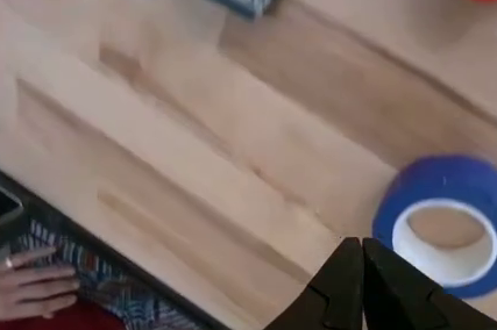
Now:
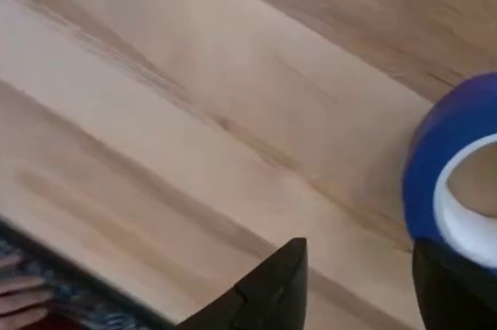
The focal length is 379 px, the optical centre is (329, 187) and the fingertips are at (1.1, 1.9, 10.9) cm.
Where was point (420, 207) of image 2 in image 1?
[384, 238]
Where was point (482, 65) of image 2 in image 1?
[429, 149]
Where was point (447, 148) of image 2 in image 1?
[403, 204]
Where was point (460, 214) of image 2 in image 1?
[413, 243]
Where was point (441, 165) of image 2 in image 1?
[398, 214]
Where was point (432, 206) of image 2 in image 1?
[391, 238]
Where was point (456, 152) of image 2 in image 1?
[405, 208]
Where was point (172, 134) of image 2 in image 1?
[219, 175]
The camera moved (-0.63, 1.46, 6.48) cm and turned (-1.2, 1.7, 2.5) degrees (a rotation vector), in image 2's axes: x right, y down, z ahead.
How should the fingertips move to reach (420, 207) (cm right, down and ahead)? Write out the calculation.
In image 1: (384, 238)
Lens distortion: small
Without the rotation = (384, 238) rotated by (1.2, -1.7, -2.5) degrees = (374, 228)
Disparity in x = 374 − 420 = -46 px
Pixels from centre = 374 − 329 = 45 px
Depth = (focal length × move right − pixels from centre × move ahead) / disparity = (379 × (-0.63) − 45 × 6.48) / (-46) = (-238.77 − 291.6) / (-46) = -530.37 / (-46) = 11.5 cm
Right of the camera = (x − centre x) × depth / focal length = (420 − 329) × 11.5 / 379 = 2.8 cm
Down from the camera = (y − centre y) × depth / focal length = (207 − 187) × 11.5 / 379 = 0.6 cm
Offset = (right, down, depth) − fingertips = (2.8, 0.6, 11.5) − (1.1, 1.9, 10.9) = (1.7, -1.3, 0.6) cm
Between the fingers? maybe
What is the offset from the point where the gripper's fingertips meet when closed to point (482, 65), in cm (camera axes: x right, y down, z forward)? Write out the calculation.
In image 1: (429, 149)
Lens distortion: small
Without the rotation = (429, 149) rotated by (1.2, -1.7, -2.5) degrees = (415, 137)
Disparity in y = 137 − 65 = 72 px
Pixels from centre = 137 − 187 = -50 px
Depth = (focal length × move down − pixels from centre × move ahead) / disparity = (379 × 1.46 − (-50) × 6.48) / 72 = (553.34 − (-324)) / 72 = 877.34 / 72 = 12.2 cm
Right of the camera = (x − centre x) × depth / focal length = (482 − 329) × 12.2 / 379 = 4.9 cm
Down from the camera = (y − centre y) × depth / focal length = (65 − 187) × 12.2 / 379 = -3.9 cm
Offset = (right, down, depth) − fingertips = (4.9, -3.9, 12.2) − (1.1, 1.9, 10.9) = (3.8, -5.8, 1.3) cm
Between the fingers? no
